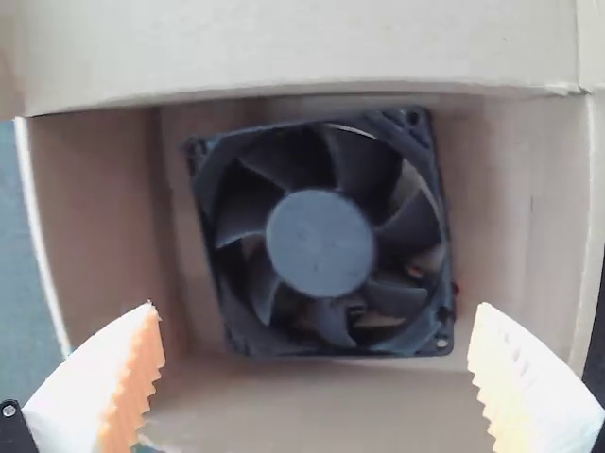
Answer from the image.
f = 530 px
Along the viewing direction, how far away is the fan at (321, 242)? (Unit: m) roughly 0.193 m
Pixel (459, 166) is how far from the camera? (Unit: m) roughly 0.198 m
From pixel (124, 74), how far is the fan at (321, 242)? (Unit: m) roughly 0.096 m
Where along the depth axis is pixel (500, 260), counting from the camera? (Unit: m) roughly 0.203 m
